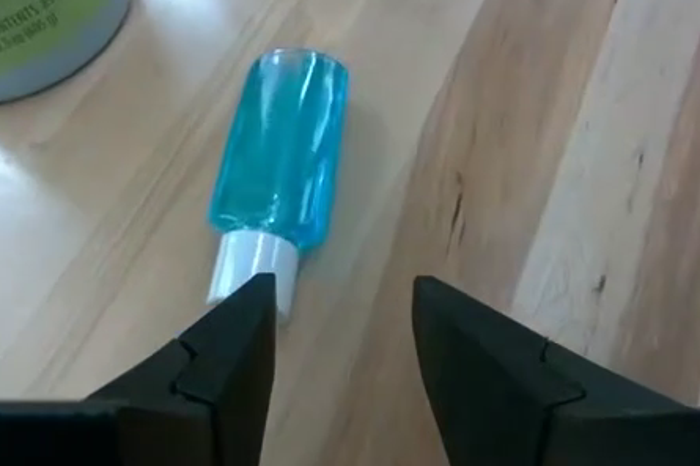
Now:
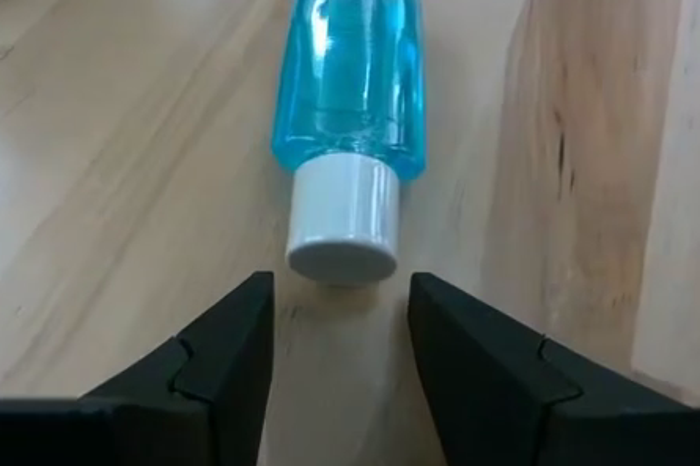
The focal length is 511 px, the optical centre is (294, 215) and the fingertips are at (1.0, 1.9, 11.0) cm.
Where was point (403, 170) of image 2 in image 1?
[304, 240]
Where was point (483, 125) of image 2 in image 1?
[393, 189]
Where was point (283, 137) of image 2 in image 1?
[216, 214]
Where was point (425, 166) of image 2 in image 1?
[325, 234]
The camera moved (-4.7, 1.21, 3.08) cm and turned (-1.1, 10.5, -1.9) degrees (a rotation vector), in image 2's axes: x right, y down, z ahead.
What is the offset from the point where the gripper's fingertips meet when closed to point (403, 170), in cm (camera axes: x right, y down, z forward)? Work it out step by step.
Same point in image 1: (304, 240)
Lens distortion: small
Corrected for the turn = (304, 240) rotated by (1.1, -10.5, 1.9) degrees = (209, 229)
Disparity in x = 209 - 403 = -194 px
Pixels from centre = 209 - 294 = -85 px
Depth = (focal length * move right - pixels from centre * move ahead) / disparity = (511 * (-4.7) - (-85) * 3.08) / (-194) = (-2401.7 - (-261.8)) / (-194) = -2139.9 / (-194) = 11.0 cm
Right of the camera = (x - centre x) * depth / focal length = (403 - 294) * 11.0 / 511 = 2.3 cm
Down from the camera = (y - centre y) * depth / focal length = (170 - 215) * 11.0 / 511 = -1.0 cm
From the fingertips = (right, down, depth) - fingertips = (2.3, -1.0, 11.0) - (1.0, 1.9, 11.0) = (1.3, -2.9, 0.0) cm
Between the fingers? no
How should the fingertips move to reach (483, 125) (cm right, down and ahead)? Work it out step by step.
Same point in image 1: (393, 189)
Lens distortion: small
Corrected for the turn = (393, 189) rotated by (1.1, -10.5, 1.9) degrees = (299, 181)
Disparity in x = 299 - 483 = -184 px
Pixels from centre = 299 - 294 = 5 px
Depth = (focal length * move right - pixels from centre * move ahead) / disparity = (511 * (-4.7) - 5 * 3.08) / (-184) = (-2401.7 - 15.4) / (-184) = -2417.1 / (-184) = 13.1 cm
Right of the camera = (x - centre x) * depth / focal length = (483 - 294) * 13.1 / 511 = 4.8 cm
Down from the camera = (y - centre y) * depth / focal length = (125 - 215) * 13.1 / 511 = -2.3 cm
From the fingertips = (right, down, depth) - fingertips = (4.8, -2.3, 13.1) - (1.0, 1.9, 11.0) = (3.8, -4.2, 2.1) cm
Between the fingers? no
